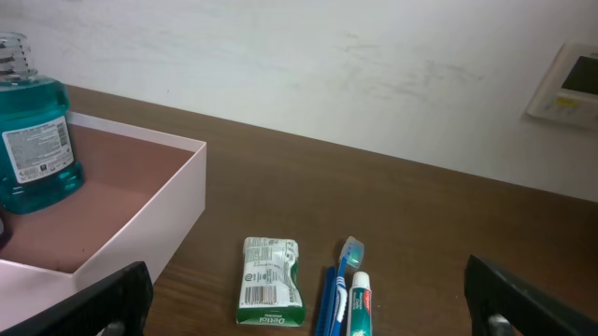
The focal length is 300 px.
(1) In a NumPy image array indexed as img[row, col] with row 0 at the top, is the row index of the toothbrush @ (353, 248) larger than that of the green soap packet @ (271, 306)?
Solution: No.
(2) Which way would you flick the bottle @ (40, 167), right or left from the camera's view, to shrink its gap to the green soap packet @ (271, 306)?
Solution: Right.
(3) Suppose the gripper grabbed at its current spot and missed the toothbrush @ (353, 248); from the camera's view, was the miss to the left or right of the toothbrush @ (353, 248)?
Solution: Left.
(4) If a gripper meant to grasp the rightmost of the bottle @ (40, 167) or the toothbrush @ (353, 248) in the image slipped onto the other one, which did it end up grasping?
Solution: The bottle.
